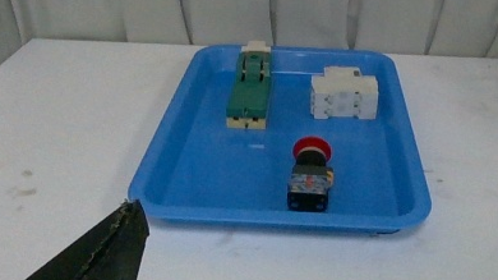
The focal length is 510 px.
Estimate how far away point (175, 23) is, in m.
0.72
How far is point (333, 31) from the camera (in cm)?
72.3
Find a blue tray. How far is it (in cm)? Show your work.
Position in the image: (204, 173)
Edges: (156, 132), (415, 143)
Apparent size = sqrt((415 - 156)^2 + (143 - 132)^2) = 259 px
Actual size: about 26.2 cm
Distance from the camera = focal length * actual size / apparent size = 510 * 26.2 / 259 = 51.6 cm
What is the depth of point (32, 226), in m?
0.45
